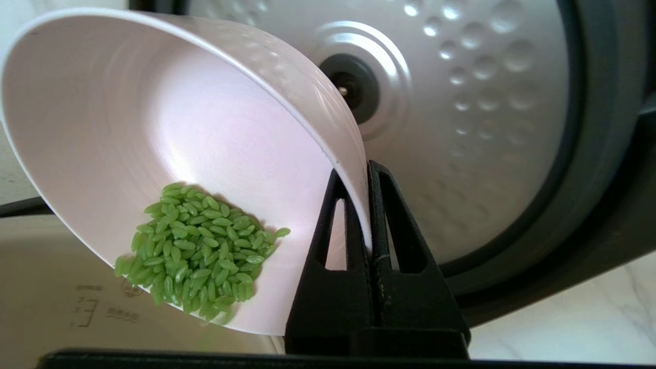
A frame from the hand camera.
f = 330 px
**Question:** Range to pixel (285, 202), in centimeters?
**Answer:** Looks like 16.2cm.

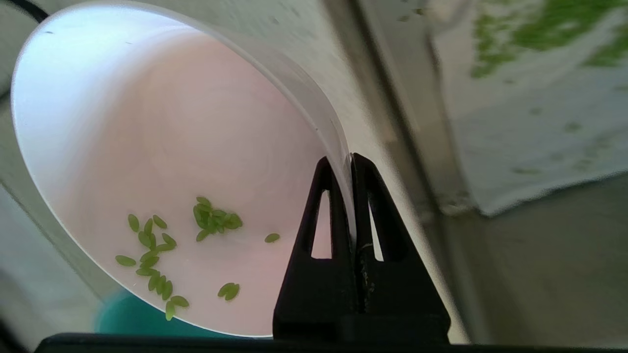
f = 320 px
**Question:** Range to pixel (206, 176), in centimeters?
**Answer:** Looks like 16.0cm.

